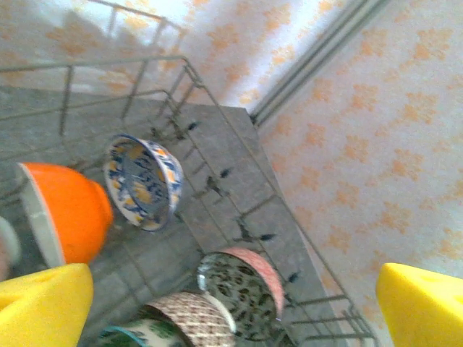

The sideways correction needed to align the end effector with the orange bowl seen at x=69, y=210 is 14 centimeters to the left.
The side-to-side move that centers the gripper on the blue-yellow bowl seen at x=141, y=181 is 13 centimeters to the left.
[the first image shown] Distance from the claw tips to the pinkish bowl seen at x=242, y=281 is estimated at 29 centimeters.
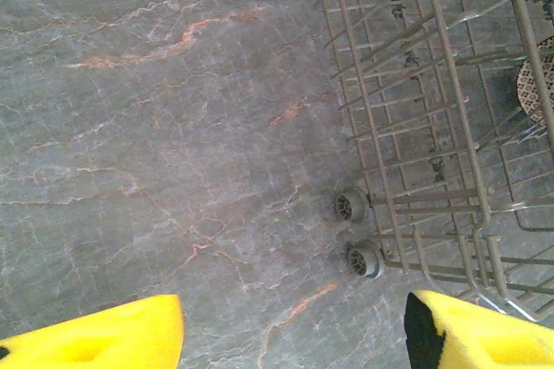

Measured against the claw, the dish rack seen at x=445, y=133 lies right.
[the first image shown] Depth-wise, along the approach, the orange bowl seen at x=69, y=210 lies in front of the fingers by 12 centimeters.
